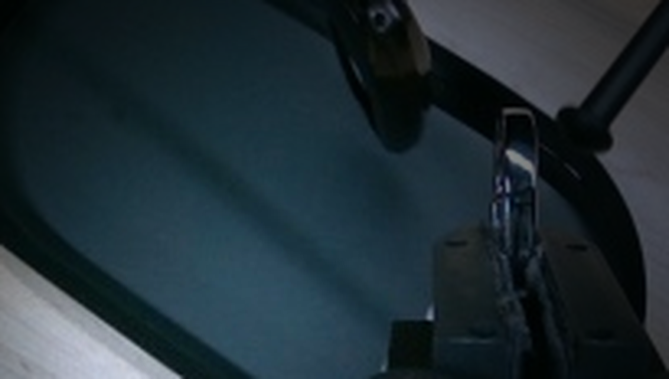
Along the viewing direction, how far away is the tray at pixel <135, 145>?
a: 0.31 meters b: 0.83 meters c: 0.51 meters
a
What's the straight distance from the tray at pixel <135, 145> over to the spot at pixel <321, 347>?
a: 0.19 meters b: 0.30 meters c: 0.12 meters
c
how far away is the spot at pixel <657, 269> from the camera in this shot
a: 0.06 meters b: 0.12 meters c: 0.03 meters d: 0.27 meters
d
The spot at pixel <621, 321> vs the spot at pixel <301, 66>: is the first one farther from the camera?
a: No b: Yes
a
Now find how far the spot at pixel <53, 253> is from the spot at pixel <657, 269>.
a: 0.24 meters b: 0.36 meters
a
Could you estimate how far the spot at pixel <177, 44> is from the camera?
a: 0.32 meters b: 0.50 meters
a
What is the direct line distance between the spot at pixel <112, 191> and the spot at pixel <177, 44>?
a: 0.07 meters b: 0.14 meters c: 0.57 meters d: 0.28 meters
a
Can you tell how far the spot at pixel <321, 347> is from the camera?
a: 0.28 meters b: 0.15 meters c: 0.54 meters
a
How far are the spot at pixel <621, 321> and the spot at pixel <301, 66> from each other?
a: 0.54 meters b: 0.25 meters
b
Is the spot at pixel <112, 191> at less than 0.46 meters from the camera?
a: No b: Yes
b
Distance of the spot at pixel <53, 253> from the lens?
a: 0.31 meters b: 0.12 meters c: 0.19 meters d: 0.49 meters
a
